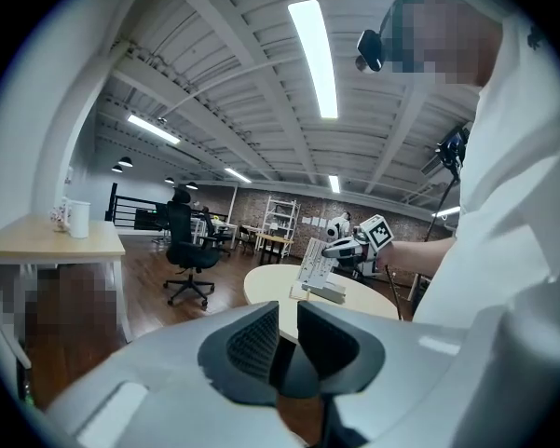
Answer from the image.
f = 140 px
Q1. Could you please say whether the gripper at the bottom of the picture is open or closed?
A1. The gripper is open, with a gap between its two black fingers.

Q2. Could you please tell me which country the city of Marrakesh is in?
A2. Marrakesh is in Morocco.

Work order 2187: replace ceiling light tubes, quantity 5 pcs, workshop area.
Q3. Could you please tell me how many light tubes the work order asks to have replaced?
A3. The work order asks for 5 pcs to be replaced.

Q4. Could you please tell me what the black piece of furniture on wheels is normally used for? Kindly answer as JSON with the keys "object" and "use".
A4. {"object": "office chair", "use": "sitting on, usually while working at a desk"}

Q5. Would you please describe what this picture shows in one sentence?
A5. A wide-angle view from a gripper shows a large room with a wooden floor, a brick wall and a white beamed ceiling, where a person in a white top stands by a round table with a handheld device near a light-coloured object, and a black office chair stands nearby.

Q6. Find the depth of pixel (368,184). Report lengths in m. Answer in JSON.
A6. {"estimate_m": 3.58}

